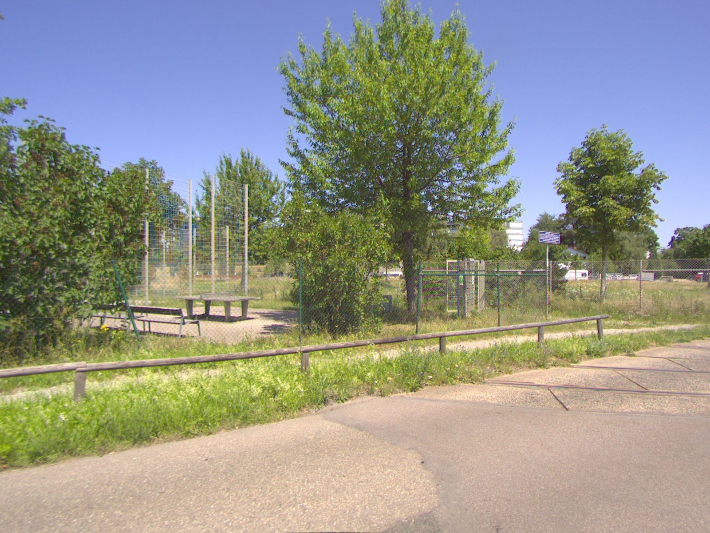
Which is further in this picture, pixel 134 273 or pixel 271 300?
pixel 271 300

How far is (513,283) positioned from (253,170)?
1823cm

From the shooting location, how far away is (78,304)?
6802mm

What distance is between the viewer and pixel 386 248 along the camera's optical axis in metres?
12.2

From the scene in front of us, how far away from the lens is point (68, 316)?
769 cm

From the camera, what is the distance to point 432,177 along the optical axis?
14137mm

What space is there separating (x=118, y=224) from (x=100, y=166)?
45.6 inches

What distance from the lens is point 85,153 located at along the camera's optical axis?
8.11 metres

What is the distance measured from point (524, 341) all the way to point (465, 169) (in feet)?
19.7

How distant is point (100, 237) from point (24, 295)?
1868 millimetres

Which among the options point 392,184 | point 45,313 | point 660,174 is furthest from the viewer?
point 660,174

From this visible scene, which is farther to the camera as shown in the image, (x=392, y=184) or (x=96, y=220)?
(x=392, y=184)

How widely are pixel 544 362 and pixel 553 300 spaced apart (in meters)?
10.8

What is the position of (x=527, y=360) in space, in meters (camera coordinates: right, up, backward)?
(2.88, -1.51, -7.45)

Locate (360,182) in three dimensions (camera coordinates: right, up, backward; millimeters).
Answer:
(149, 2343, -12710)

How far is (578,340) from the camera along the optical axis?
8712 millimetres

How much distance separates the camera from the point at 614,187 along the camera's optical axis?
1695cm

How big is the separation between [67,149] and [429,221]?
10827 mm

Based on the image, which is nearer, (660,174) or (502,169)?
(502,169)

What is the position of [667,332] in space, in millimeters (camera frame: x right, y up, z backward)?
(7358, -1488, -10639)

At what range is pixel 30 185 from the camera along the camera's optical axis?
699 centimetres

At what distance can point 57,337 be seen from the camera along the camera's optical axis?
7.26 meters

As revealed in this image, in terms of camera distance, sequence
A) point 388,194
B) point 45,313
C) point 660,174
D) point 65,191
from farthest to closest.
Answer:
point 660,174, point 388,194, point 65,191, point 45,313
